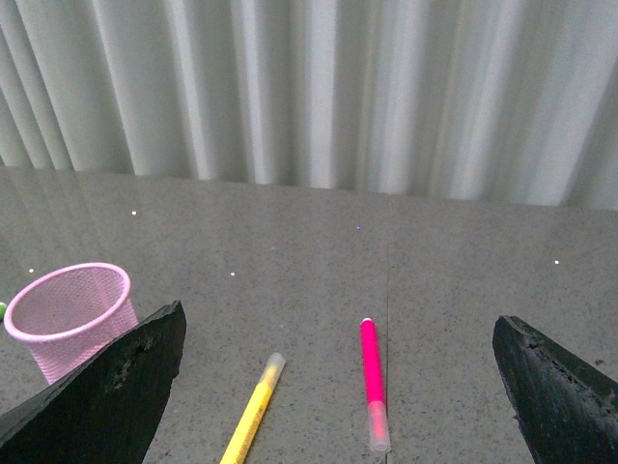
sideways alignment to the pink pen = 4.8 centimetres right
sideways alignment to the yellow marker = 5.8 centimetres left
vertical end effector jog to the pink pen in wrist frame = 21.4 centimetres down
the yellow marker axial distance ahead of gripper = 10.6 centimetres
